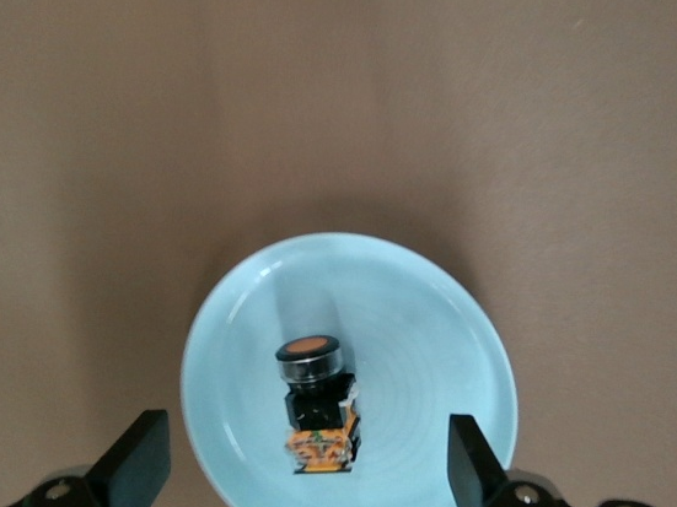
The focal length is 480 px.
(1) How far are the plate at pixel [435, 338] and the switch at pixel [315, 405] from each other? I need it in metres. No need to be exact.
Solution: about 0.07 metres
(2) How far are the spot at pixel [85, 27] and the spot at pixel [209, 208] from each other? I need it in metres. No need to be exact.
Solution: about 0.14 metres
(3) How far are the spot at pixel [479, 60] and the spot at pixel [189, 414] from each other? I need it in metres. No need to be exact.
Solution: about 0.25 metres
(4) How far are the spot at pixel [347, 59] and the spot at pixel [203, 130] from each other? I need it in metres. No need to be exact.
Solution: about 0.09 metres
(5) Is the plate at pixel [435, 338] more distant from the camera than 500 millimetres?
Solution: nope
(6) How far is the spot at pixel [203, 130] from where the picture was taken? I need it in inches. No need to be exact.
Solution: about 11 inches
